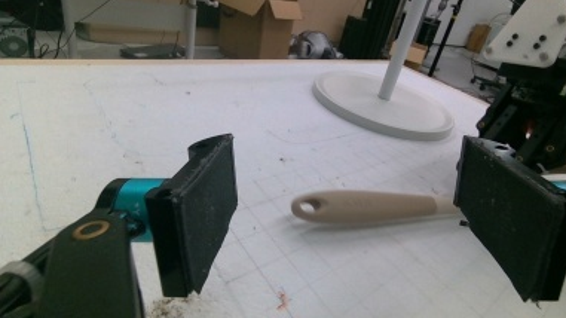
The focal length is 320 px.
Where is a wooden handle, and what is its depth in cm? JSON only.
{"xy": [334, 207], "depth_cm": 21.9}
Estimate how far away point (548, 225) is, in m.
0.07
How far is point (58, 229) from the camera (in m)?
0.18
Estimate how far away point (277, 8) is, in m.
2.13
